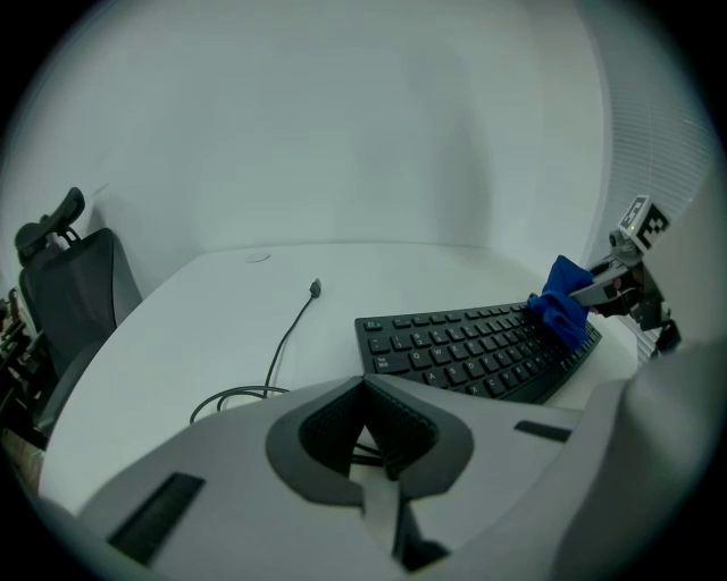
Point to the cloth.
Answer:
(562, 301)

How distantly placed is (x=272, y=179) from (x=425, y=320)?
1.433ft

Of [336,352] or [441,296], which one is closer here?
[336,352]

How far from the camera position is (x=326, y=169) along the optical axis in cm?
35.0

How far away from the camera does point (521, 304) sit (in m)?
0.178

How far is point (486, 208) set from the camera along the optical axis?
47.5cm

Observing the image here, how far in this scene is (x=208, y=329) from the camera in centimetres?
15.7

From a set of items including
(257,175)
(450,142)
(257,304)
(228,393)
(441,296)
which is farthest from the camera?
(450,142)

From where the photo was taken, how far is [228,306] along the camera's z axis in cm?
19.6

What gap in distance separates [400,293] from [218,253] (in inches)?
17.78

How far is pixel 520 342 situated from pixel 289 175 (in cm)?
51.2

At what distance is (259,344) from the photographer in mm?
153

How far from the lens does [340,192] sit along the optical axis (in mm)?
383

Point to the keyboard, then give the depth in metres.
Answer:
(470, 352), 0.133 metres

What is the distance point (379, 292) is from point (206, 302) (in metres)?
0.260

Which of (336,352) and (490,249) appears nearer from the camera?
(336,352)

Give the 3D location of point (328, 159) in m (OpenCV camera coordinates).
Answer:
(-0.085, -0.308, 0.339)

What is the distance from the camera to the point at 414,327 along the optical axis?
0.151 meters

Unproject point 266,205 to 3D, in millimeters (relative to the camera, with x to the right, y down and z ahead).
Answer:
(-240, -207, 358)
